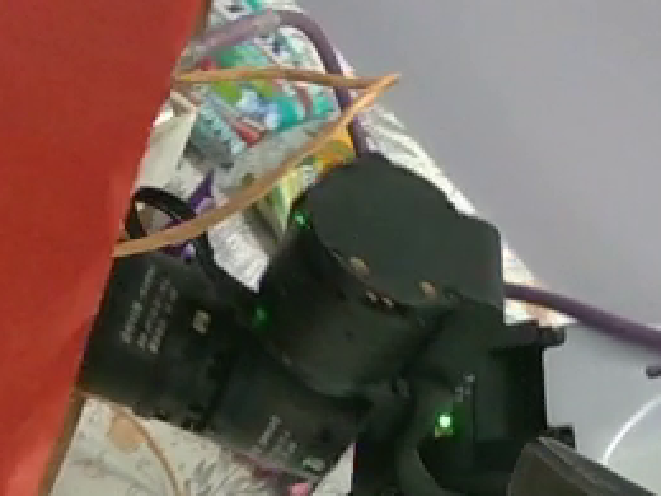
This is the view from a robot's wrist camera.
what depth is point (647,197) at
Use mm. The camera is 809 millimetres from point (647,197).
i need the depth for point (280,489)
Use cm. The camera is 52.9 centimetres from point (280,489).
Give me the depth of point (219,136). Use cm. Approximately 62.7 centimetres.
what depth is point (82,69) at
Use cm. Around 32.0 centimetres.
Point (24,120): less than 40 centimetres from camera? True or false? true
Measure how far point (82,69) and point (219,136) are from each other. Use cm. Around 30.8 centimetres.
